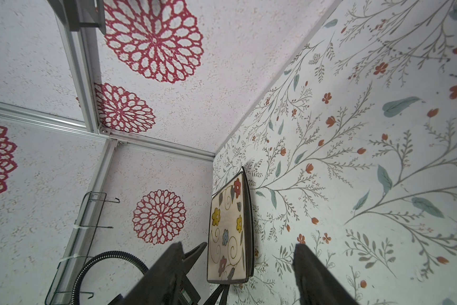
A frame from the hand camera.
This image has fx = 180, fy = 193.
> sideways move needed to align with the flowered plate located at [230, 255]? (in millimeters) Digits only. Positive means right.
-15
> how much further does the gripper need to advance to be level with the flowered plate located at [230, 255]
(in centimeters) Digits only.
19.8
